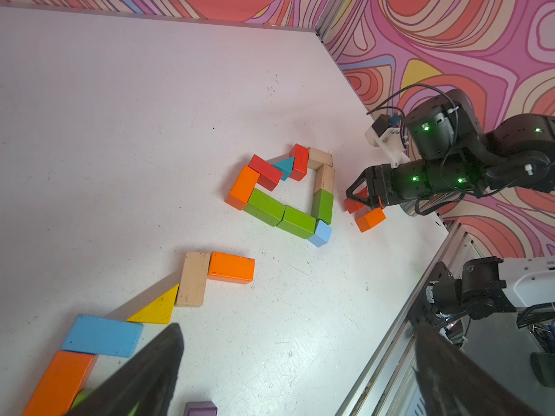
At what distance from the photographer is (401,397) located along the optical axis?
37.3cm

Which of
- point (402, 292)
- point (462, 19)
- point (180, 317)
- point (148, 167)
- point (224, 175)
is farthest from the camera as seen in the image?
point (462, 19)

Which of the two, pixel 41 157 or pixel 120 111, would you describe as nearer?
pixel 41 157

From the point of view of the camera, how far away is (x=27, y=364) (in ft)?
0.786

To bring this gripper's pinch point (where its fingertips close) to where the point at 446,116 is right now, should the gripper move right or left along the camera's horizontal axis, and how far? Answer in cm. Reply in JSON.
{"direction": "right", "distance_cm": 20.7}

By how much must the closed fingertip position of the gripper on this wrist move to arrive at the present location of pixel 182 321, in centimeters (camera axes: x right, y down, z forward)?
(-12.2, 8.1, 20.3)

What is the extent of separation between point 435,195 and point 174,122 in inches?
17.22

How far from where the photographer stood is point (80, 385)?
0.747 ft

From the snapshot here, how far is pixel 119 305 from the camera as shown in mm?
282

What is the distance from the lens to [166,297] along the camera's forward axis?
0.276 m

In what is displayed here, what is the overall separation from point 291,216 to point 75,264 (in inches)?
10.83

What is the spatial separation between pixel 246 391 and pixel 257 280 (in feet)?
0.415

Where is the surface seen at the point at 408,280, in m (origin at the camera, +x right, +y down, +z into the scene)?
(0.288, 0.149, 0.489)

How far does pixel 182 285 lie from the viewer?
28.7 cm

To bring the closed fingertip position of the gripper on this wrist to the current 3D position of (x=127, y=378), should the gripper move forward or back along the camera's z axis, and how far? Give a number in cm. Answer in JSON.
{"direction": "back", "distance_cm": 2.5}

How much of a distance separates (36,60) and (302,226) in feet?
1.432

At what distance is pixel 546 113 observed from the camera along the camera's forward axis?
456 millimetres

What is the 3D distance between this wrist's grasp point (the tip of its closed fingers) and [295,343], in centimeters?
28.3

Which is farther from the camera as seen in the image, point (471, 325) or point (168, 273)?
point (471, 325)

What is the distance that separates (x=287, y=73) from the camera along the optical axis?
58.5 cm

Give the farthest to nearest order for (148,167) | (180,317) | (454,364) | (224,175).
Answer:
(224,175), (148,167), (180,317), (454,364)

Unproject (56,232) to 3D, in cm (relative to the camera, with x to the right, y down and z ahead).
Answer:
(-24.7, 2.6, 28.4)

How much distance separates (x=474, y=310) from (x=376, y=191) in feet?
0.902

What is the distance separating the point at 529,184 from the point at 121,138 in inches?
21.42

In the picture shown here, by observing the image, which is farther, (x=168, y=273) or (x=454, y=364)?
(x=168, y=273)

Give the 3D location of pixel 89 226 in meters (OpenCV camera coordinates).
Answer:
(-0.223, 0.020, 0.299)

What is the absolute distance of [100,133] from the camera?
1.129ft
